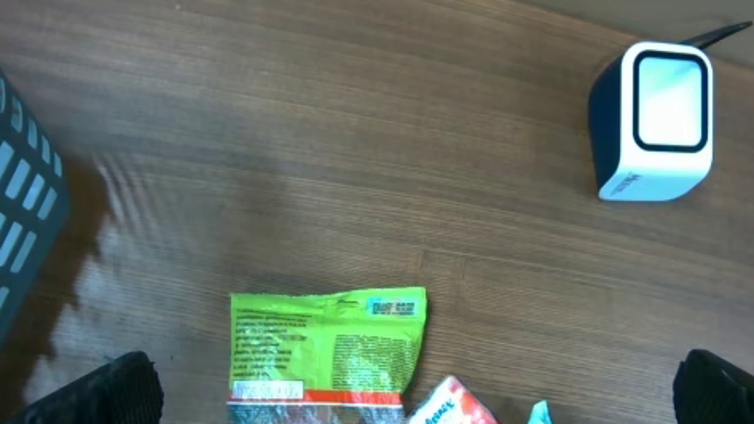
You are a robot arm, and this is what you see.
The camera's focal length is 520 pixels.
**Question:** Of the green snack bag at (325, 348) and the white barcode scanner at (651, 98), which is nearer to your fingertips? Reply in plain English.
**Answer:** Of the green snack bag at (325, 348) and the white barcode scanner at (651, 98), the fingers are closer to the green snack bag.

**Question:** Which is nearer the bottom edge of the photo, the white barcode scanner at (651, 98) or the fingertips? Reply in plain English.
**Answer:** The fingertips are closer to the bottom edge than the white barcode scanner at (651, 98).

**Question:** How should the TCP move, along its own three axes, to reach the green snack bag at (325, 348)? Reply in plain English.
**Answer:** Measured from the fingertips in the gripper's own frame, the green snack bag at (325, 348) lies 6.6 cm to the left, 18.3 cm down and 20.9 cm forward.

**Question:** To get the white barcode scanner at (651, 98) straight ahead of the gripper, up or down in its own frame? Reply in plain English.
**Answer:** For pointing at the white barcode scanner at (651, 98), the required vertical shift in the end effector's frame is down.

